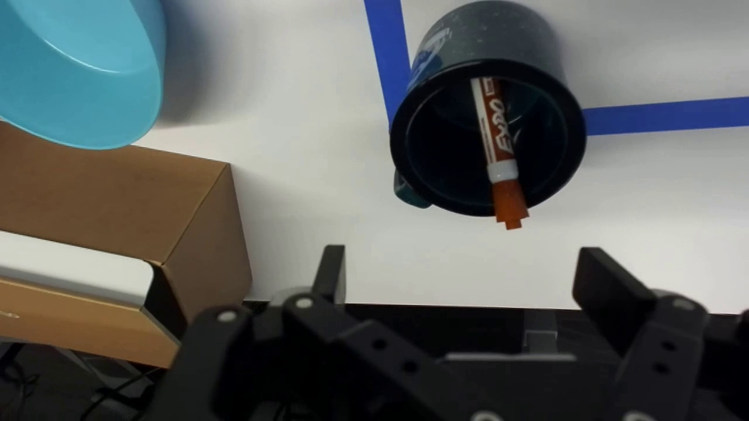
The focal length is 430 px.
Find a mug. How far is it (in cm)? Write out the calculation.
Pixel: (497, 37)
Opposite edges: (407, 90), (587, 135)
Span in the image = √((587 − 407)² + (135 − 90)²) = 186 px
Physical span ≈ 9.4 cm
Distance from the camera = focal length × physical span ÷ span in the image = 430 × 9.4 ÷ 186 = 21.7 cm
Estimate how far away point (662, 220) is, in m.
0.372
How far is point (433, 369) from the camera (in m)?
0.083
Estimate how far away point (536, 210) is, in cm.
38.5
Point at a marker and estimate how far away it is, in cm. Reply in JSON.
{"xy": [495, 126], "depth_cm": 24.9}
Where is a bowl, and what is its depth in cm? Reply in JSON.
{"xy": [81, 75], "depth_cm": 33.9}
